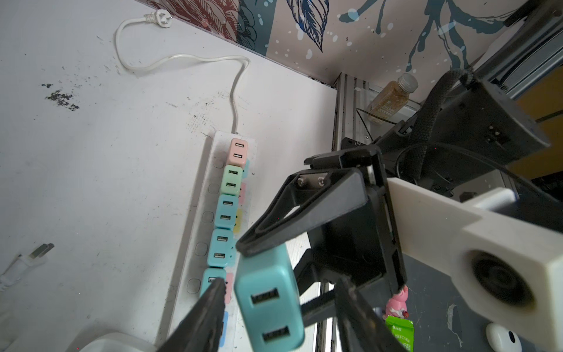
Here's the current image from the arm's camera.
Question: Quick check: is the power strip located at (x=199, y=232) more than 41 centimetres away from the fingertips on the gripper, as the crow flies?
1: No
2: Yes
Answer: 1

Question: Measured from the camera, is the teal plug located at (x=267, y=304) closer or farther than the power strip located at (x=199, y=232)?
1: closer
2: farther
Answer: 1

